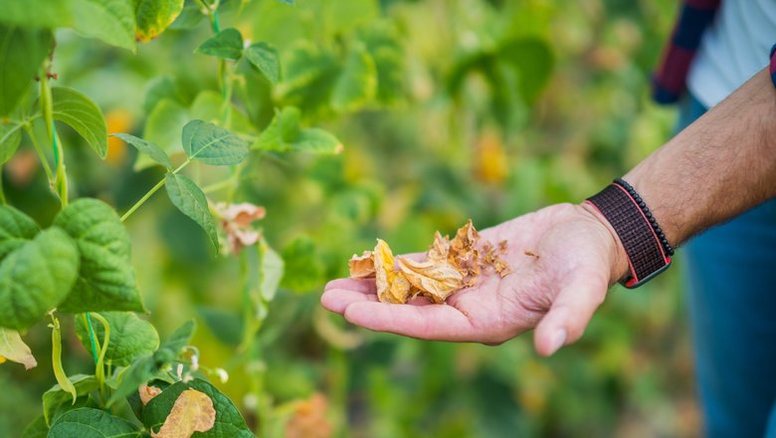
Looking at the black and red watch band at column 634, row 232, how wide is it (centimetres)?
2.4cm

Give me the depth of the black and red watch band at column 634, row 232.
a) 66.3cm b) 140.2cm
a

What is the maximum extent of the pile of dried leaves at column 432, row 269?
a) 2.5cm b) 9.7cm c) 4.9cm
b

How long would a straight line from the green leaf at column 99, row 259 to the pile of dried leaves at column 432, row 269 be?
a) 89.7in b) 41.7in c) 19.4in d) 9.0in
d

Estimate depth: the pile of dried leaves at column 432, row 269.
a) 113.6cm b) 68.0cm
b

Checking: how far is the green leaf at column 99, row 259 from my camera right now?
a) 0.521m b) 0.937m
a

